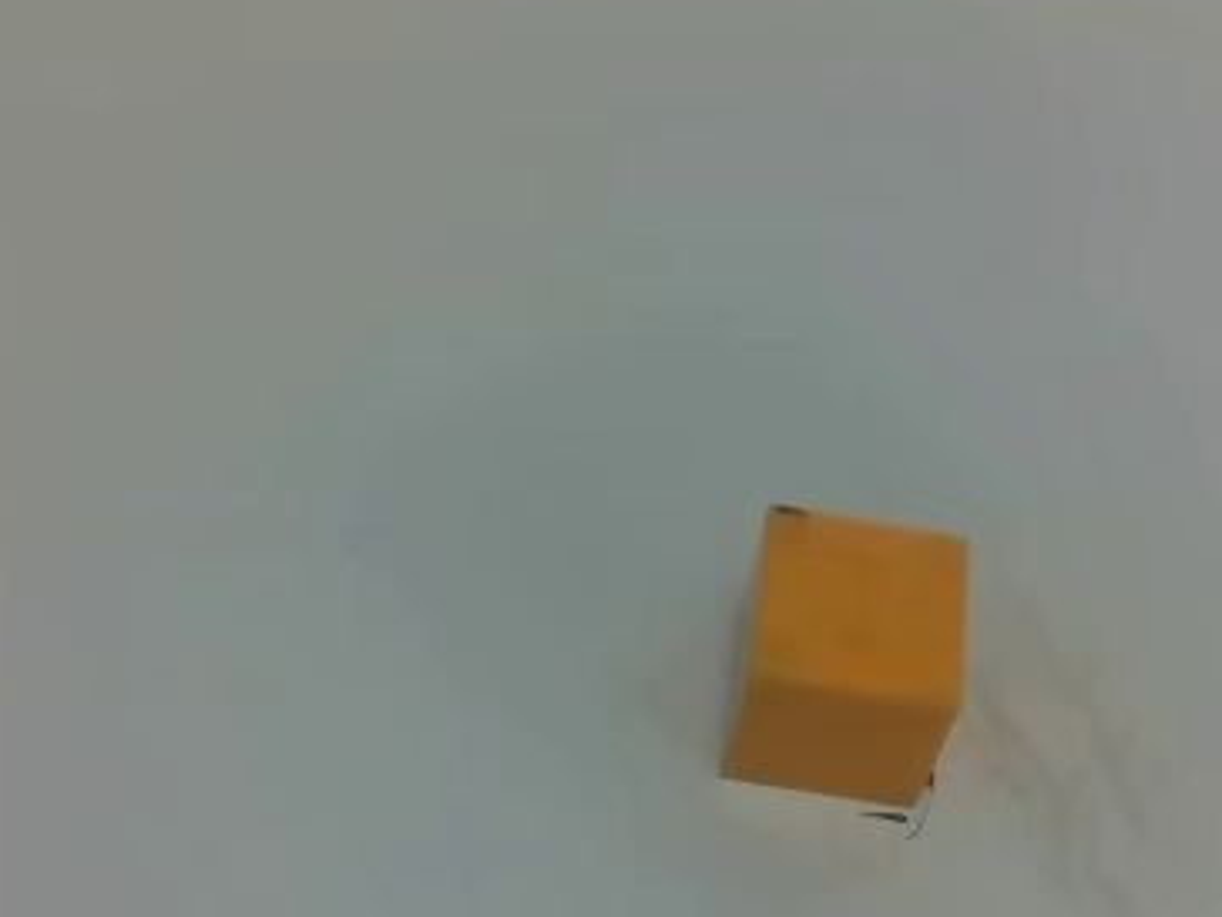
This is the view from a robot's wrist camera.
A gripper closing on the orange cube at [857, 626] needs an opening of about 4.0 cm.
